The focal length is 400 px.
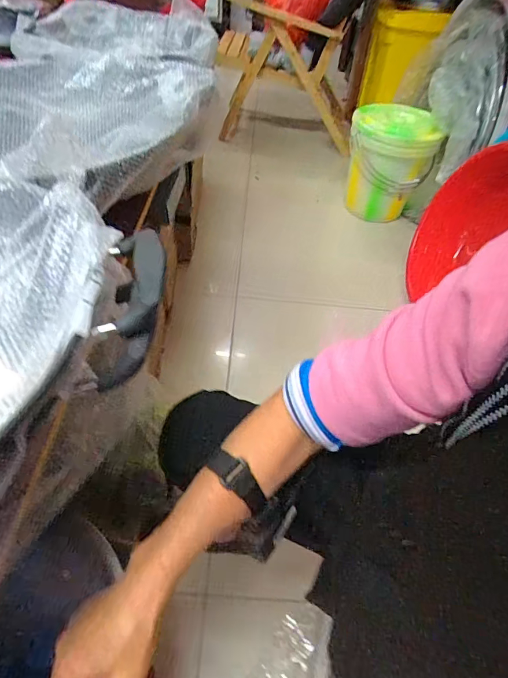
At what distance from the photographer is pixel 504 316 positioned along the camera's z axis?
21.7 cm

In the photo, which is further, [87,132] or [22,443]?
[87,132]

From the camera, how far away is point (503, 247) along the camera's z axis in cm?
22.4

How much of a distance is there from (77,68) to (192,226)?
0.616 meters

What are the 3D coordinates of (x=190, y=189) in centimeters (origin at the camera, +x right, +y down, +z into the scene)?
(-19.1, -44.7, 120.6)

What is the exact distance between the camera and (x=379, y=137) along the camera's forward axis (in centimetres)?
137.8

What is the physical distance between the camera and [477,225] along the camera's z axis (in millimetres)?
1184

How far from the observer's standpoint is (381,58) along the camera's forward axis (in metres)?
1.685

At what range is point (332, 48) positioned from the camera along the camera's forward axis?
1.704 meters

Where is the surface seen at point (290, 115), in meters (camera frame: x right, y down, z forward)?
(0.202, -1.231, 2.219)

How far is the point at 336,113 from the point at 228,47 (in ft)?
2.039

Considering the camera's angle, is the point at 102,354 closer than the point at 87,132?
Yes

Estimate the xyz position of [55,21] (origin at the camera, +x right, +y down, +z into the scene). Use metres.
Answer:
(-0.515, -0.825, 1.048)

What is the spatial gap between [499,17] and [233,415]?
1.381m

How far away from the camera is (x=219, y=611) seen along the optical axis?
726 millimetres

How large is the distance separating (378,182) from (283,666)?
140.6cm

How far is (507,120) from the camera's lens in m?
1.086

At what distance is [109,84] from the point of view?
0.735 m

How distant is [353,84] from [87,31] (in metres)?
1.232

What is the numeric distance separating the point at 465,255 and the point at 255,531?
1.168 meters

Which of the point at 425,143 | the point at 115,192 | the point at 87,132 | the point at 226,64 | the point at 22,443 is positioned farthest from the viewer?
the point at 226,64

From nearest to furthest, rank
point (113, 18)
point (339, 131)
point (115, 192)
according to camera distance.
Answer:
point (115, 192)
point (113, 18)
point (339, 131)

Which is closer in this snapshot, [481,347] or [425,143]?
[481,347]
